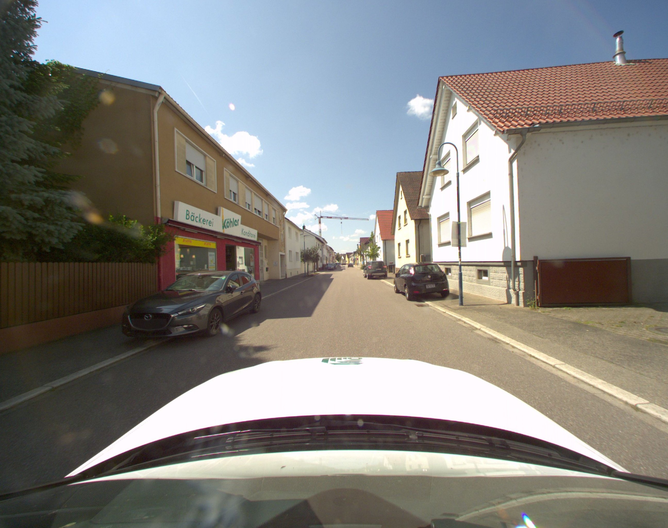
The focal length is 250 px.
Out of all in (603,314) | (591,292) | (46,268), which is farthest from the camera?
(591,292)

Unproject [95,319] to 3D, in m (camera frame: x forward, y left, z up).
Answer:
(6.27, 6.10, -1.41)

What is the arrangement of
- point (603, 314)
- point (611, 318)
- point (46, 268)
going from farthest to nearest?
point (603, 314)
point (611, 318)
point (46, 268)

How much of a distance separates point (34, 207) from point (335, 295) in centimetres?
943

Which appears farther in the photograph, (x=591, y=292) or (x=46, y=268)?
(x=591, y=292)

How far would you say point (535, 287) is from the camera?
7308 mm

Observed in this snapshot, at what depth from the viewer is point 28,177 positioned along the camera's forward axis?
4327 mm

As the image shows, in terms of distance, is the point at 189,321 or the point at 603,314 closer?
the point at 189,321

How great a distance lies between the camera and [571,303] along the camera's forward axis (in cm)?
717

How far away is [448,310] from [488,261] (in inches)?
117

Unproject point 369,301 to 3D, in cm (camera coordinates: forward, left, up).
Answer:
(993, -123, -151)

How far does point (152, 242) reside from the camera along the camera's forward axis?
754 centimetres

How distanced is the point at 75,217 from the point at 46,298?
78.1 inches

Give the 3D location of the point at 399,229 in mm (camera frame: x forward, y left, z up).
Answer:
(25543, -6165, 3296)

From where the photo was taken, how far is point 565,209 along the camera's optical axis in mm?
7317

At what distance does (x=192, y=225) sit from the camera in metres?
10.3

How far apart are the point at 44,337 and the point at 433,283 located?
10836mm

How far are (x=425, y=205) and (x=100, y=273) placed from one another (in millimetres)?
15319

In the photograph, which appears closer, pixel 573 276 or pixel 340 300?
pixel 573 276

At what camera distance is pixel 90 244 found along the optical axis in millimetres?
6380

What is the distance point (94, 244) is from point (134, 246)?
0.80 meters

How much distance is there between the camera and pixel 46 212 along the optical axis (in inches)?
185

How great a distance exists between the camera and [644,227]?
7182 mm
